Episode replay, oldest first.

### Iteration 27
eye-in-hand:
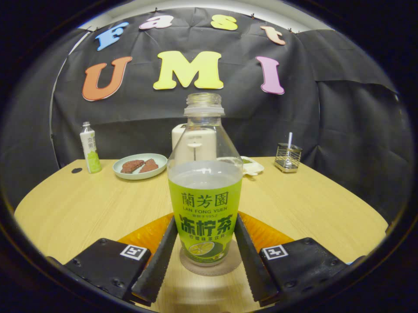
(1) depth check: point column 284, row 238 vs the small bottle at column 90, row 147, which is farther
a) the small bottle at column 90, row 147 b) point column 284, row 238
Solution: a
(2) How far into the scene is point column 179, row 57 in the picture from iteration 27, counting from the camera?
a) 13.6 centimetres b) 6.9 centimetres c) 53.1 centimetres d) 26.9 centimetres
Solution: c
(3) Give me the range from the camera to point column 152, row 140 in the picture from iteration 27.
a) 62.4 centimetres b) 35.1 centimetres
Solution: a

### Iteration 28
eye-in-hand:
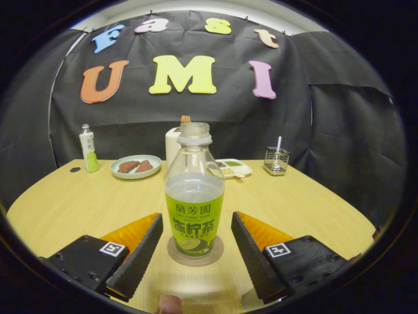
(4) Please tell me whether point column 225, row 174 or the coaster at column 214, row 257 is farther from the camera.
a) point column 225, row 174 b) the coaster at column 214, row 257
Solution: a
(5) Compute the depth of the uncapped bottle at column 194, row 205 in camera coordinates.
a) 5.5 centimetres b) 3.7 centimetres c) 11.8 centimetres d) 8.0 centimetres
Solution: c
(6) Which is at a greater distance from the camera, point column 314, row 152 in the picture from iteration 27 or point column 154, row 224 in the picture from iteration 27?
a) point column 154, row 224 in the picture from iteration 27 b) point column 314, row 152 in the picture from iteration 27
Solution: b

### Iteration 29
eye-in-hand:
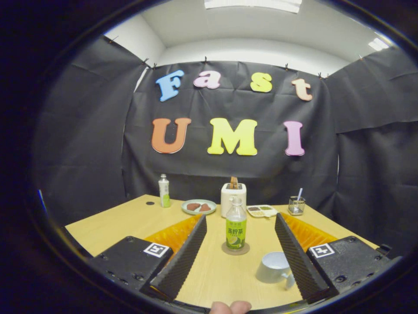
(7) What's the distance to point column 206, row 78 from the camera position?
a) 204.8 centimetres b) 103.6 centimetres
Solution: b
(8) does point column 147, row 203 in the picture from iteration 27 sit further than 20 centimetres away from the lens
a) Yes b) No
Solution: a
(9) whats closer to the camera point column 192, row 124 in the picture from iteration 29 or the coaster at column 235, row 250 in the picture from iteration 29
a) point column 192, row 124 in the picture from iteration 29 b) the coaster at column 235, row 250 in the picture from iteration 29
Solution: b
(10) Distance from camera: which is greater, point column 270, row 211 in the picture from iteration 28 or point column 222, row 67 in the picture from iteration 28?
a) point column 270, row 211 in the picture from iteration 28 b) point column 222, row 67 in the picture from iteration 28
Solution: b
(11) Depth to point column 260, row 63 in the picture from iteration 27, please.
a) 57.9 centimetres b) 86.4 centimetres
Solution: a
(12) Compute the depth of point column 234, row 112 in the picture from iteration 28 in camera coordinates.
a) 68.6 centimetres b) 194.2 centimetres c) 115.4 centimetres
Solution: a
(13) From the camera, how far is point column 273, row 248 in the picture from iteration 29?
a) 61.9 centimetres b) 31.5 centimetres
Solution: b
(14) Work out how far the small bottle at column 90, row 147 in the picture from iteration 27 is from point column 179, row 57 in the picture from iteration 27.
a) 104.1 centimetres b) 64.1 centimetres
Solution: b
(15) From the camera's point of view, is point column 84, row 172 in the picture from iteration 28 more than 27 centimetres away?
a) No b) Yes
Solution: b
